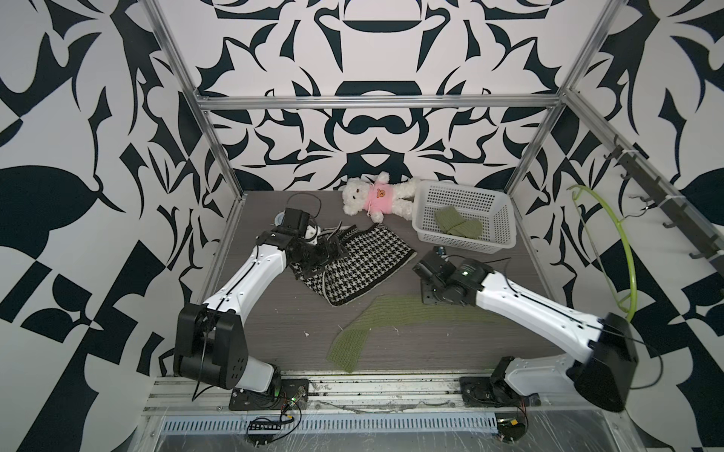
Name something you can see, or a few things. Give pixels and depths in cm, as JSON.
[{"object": "white teddy bear pink shirt", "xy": [379, 197], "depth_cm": 109.4}, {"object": "white plastic basket", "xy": [430, 198], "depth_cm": 115.8}]
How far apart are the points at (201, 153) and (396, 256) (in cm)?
77.0
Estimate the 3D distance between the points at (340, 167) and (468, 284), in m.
0.77
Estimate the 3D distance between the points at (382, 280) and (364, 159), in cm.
48.9
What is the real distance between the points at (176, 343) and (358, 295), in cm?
54.1
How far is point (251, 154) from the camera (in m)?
1.12
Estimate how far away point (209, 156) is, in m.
1.06
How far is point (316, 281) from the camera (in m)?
0.92
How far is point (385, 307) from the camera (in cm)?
90.1
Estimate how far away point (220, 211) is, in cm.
113.5
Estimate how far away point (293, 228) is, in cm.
67.7
